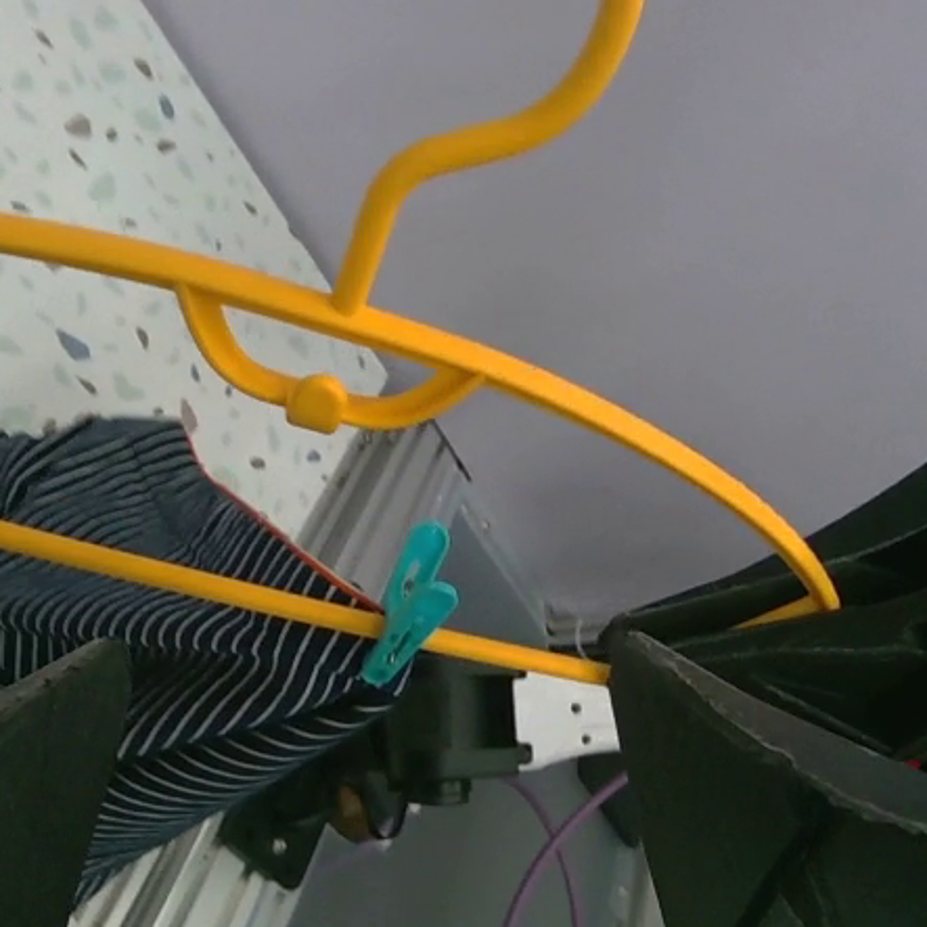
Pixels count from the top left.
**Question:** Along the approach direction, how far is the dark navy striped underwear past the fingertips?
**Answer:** 4.9 cm

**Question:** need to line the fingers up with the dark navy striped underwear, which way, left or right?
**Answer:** left

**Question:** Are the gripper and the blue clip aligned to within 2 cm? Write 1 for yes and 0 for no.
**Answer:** 0

